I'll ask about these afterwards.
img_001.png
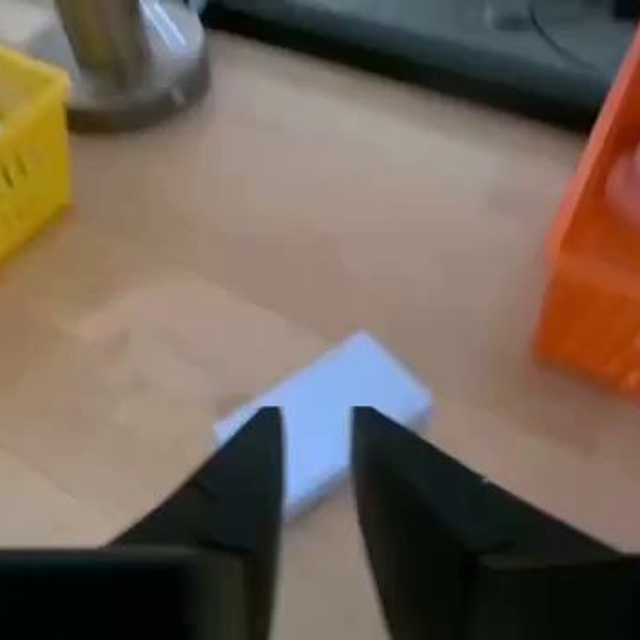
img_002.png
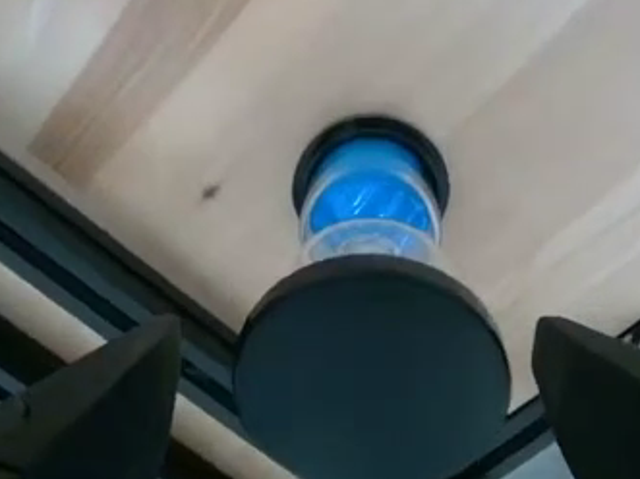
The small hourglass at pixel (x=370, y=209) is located 6.0cm from the end effector's fingertips.
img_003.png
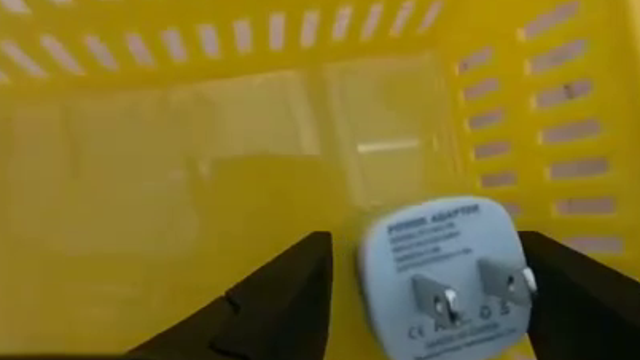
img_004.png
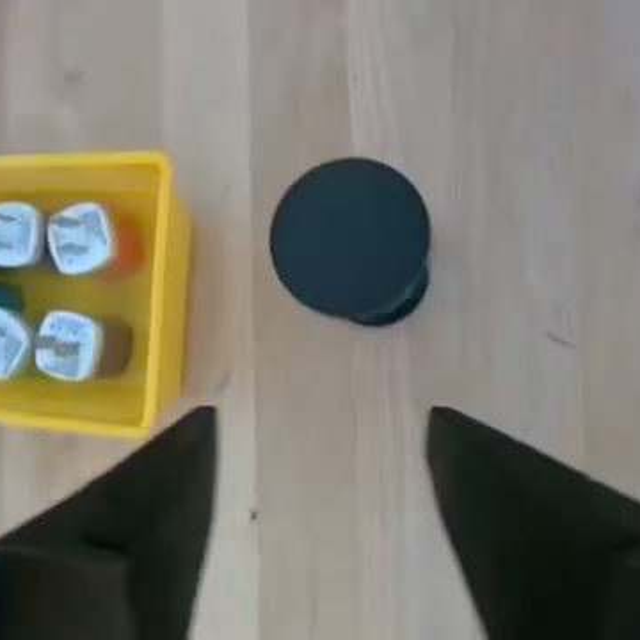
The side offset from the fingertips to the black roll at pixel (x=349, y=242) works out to 1.1cm to the right.
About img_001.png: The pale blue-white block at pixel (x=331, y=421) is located 7.9cm from the end effector's fingertips.
